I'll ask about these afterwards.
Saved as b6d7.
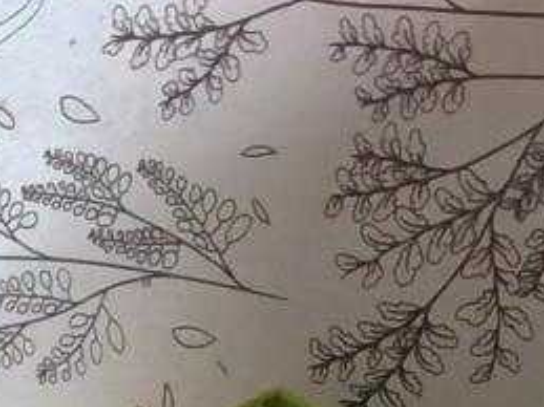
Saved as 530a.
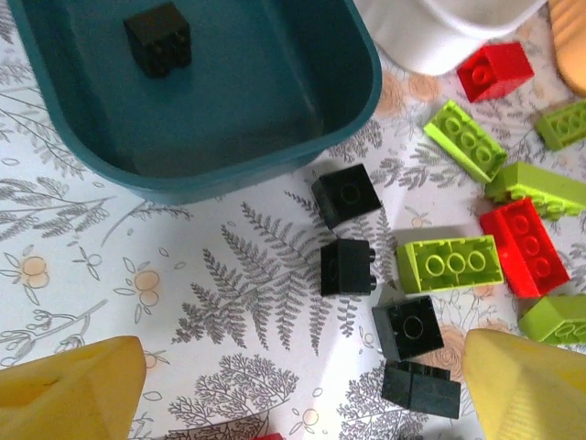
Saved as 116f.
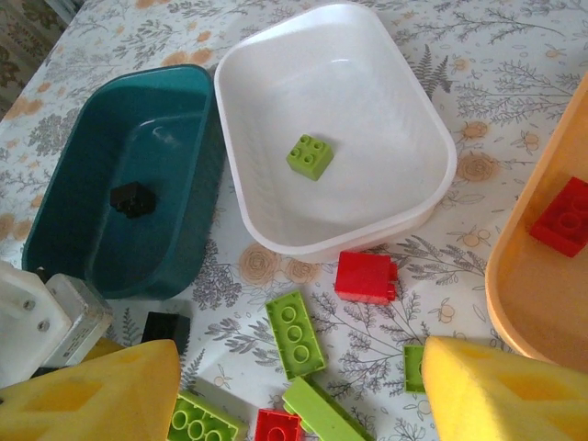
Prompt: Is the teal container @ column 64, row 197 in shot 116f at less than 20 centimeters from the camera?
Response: no

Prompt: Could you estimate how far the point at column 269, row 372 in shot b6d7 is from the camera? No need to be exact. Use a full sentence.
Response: In camera coordinates, the point at column 269, row 372 in shot b6d7 has a depth of 11 centimeters.

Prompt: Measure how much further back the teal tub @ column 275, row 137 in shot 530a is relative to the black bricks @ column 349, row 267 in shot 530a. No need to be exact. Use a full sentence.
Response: Taking the black bricks @ column 349, row 267 in shot 530a as the reference, the teal tub @ column 275, row 137 in shot 530a is farther away by 4 centimeters.

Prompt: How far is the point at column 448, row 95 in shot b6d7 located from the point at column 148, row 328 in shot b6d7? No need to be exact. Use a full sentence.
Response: From the point at column 448, row 95 in shot b6d7 to the point at column 148, row 328 in shot b6d7 it is 5 centimeters.

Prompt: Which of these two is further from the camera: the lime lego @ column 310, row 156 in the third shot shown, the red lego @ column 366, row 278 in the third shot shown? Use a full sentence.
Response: Comparing the red lego @ column 366, row 278 in the third shot shown and the lime lego @ column 310, row 156 in the third shot shown, the more distant object is the lime lego.

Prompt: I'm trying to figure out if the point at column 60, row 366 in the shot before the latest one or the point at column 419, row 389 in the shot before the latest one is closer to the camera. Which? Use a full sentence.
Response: The nearer to the camera, of the point at column 60, row 366 in the shot before the latest one and the point at column 419, row 389 in the shot before the latest one, is the point at column 60, row 366 in the shot before the latest one.

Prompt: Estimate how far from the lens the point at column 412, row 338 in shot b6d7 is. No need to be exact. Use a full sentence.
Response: The camera is separated from the point at column 412, row 338 in shot b6d7 by 10 centimeters.

